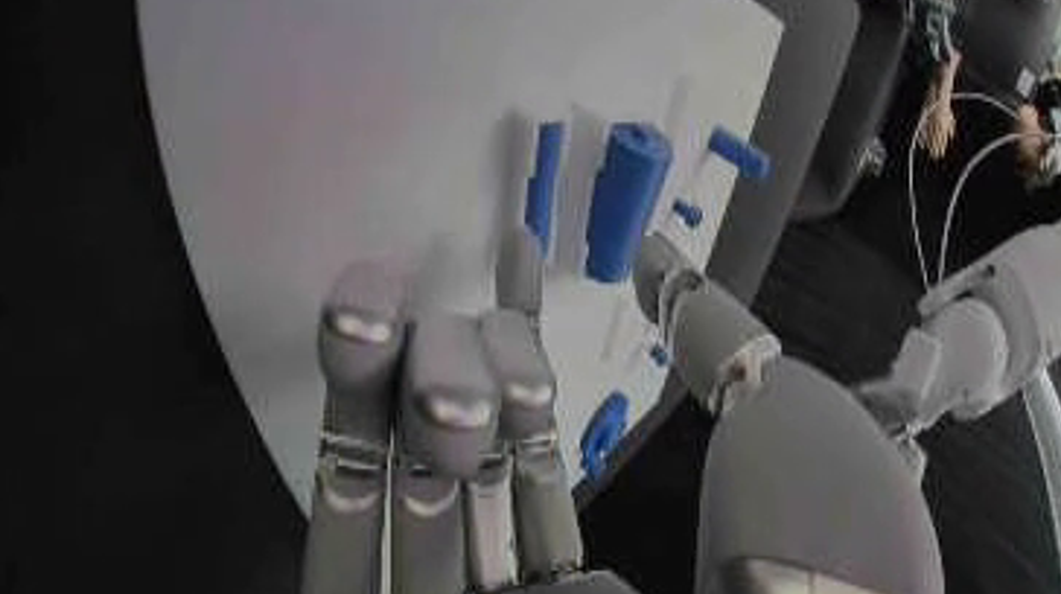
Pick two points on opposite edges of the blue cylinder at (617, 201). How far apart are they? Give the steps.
Physical size: about 2.6 cm
Edge pixels: (591, 193), (650, 211)
Apparent size = sqrt((650 - 591)^2 + (211 - 193)^2) = 62 px
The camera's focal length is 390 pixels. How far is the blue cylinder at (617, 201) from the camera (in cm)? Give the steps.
Distance from the camera = focal length * physical size / apparent size = 390 * 2.6 / 62 = 16.4 cm
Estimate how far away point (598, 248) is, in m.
0.182
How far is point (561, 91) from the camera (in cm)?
14.4
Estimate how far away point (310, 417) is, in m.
0.127
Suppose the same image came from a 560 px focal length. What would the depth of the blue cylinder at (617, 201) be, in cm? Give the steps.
Distance from the camera = focal length * physical size / apparent size = 560 * 2.6 / 62 = 23.5 cm
